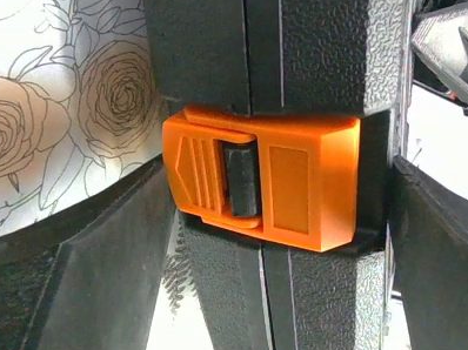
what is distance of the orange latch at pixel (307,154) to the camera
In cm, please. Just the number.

11.1

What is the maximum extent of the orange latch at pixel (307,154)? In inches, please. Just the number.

2.1

